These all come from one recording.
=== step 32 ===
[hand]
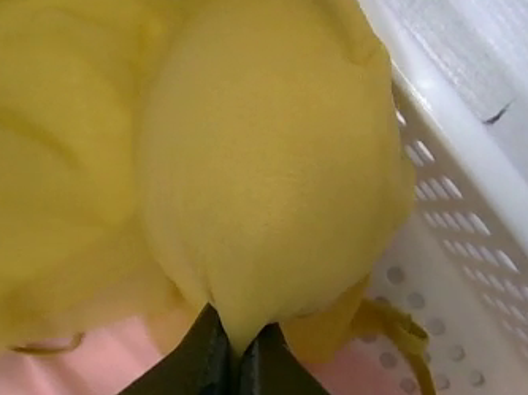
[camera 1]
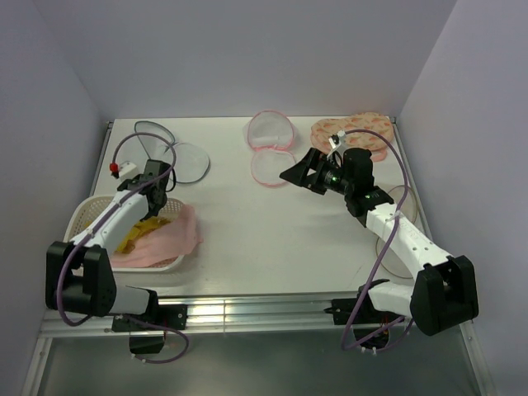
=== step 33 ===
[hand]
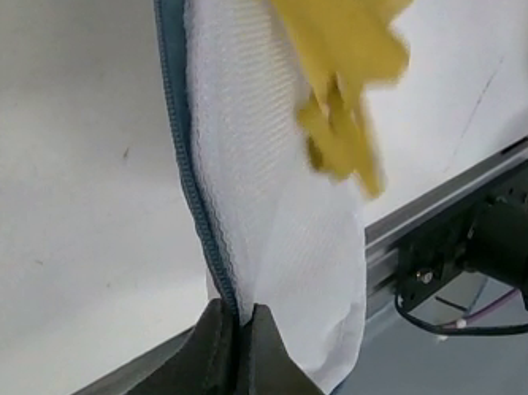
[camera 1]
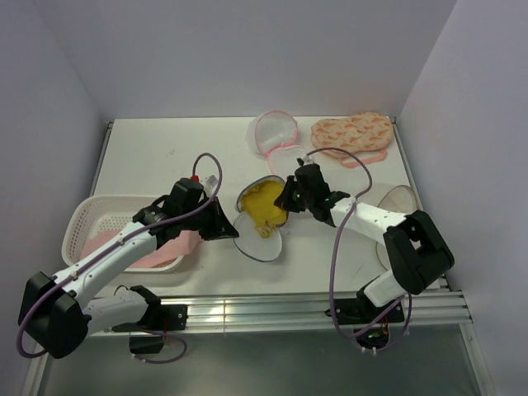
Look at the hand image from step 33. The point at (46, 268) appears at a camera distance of 265 mm.
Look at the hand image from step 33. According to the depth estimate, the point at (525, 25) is 488 mm from the camera.
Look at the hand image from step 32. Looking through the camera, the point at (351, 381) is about 223 mm away.
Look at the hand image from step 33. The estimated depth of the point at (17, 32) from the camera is 226 mm.
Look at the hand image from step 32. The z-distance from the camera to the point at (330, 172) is 120 mm.
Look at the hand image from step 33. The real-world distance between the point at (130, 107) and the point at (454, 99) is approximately 270 mm.
